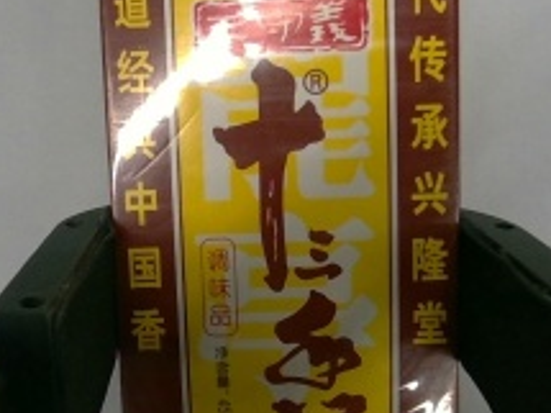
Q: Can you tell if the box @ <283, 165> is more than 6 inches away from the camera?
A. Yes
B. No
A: B
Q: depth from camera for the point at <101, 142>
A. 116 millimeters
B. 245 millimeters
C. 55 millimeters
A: A
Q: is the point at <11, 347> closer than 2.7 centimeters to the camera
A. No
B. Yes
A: A
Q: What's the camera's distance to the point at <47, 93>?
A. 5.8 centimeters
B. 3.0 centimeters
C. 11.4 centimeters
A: C
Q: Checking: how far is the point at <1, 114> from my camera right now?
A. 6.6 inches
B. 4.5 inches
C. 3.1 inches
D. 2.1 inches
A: B
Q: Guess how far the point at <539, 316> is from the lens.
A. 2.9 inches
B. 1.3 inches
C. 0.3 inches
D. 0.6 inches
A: A
